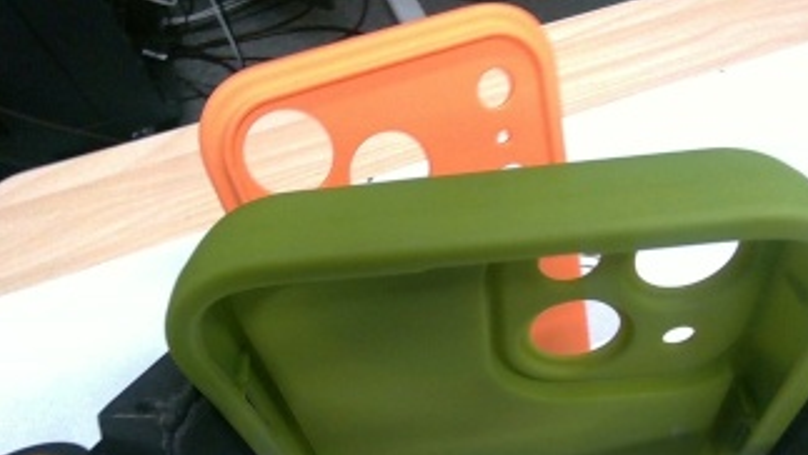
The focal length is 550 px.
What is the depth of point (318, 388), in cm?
7.6
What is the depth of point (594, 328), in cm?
22.3
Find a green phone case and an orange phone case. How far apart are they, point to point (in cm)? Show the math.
Green phone case: at (506, 411), depth ≈ 8.0 cm
Orange phone case: at (419, 111), depth ≈ 10.9 cm
Difference in the image plane ≈ 5.6 cm
Depth difference = 10.9 - 8.0 = 2.9 cm
Total distance = √(difference in the image plane² + depth difference²) = √(5.6² + 2.9²) = 6.3 cm
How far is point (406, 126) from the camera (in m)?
0.110
